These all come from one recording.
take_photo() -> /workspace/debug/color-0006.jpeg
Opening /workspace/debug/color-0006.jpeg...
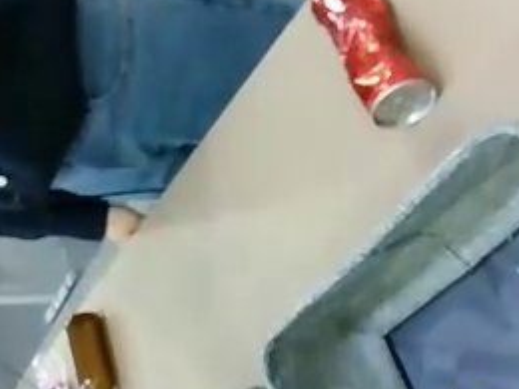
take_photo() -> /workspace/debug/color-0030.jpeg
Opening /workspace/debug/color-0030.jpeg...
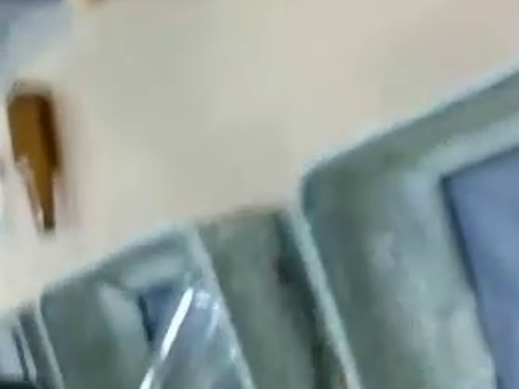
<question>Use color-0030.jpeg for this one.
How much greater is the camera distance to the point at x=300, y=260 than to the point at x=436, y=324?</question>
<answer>approximately 10.9cm</answer>
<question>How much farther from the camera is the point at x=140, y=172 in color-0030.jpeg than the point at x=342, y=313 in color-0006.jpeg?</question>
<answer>21.9cm</answer>
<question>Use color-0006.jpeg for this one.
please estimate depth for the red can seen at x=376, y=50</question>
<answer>approximately 53.3cm</answer>
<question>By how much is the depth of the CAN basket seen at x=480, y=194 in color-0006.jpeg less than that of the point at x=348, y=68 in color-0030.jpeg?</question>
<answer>9.7cm</answer>
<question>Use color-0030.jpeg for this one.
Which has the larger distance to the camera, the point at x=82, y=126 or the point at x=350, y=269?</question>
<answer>the point at x=82, y=126</answer>
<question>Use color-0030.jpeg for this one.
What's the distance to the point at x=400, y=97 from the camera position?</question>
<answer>approximately 49.6cm</answer>
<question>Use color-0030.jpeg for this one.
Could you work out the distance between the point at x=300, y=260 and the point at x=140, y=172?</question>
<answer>approximately 25.4cm</answer>
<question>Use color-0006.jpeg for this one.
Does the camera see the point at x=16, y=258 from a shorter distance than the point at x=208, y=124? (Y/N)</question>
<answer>N</answer>
